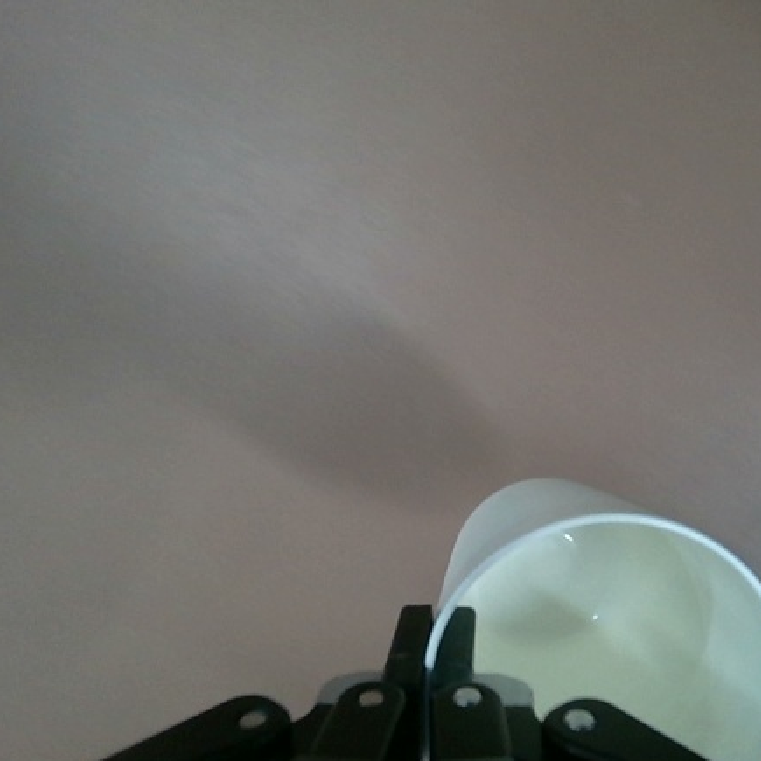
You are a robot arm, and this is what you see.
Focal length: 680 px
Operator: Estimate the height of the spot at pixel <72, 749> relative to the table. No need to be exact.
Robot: ~0 mm
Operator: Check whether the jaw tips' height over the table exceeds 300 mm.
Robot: no
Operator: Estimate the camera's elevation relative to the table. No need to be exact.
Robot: ~300 mm
